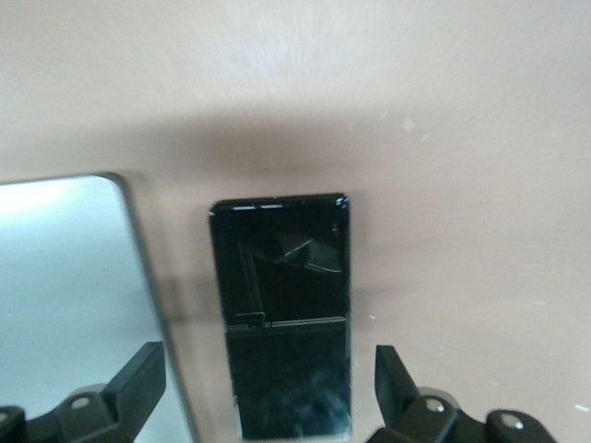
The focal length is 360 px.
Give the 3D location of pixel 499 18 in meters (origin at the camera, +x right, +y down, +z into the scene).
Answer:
(0.091, -0.092, 0.160)

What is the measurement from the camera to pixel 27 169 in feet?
0.567

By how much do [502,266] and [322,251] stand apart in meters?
0.106

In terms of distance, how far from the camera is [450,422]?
98 mm

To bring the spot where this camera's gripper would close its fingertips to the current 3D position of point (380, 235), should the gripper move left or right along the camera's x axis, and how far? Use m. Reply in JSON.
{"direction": "right", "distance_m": 0.055}

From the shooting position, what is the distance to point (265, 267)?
0.592 feet

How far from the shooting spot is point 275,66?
16.3 cm

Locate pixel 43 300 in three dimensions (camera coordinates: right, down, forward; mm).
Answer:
(-135, 41, 188)

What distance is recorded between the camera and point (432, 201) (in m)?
0.187

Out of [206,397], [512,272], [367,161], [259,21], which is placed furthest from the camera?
[206,397]

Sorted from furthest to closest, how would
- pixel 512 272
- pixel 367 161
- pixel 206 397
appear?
1. pixel 206 397
2. pixel 512 272
3. pixel 367 161

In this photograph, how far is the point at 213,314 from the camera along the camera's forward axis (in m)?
0.205

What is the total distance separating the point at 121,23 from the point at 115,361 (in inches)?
6.93

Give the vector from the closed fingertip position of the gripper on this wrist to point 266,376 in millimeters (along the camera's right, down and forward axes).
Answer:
(-7, 29, 43)

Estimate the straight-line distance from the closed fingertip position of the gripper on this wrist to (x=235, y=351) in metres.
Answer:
0.044

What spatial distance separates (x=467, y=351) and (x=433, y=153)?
0.127 meters

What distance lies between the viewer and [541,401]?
236mm

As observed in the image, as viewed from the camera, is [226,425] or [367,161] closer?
[367,161]

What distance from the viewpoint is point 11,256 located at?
179 mm

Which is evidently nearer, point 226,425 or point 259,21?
point 259,21

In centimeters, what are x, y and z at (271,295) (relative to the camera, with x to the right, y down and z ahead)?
(-1.4, 3.8, 18.6)

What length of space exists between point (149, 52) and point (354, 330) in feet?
0.594

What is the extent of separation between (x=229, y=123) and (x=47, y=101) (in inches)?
3.30

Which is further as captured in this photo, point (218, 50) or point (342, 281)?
point (342, 281)

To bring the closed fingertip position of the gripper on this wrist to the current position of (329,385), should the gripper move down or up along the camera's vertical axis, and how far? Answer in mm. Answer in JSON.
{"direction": "down", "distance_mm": 35}

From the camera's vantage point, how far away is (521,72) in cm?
16.8

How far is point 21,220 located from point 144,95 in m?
0.087
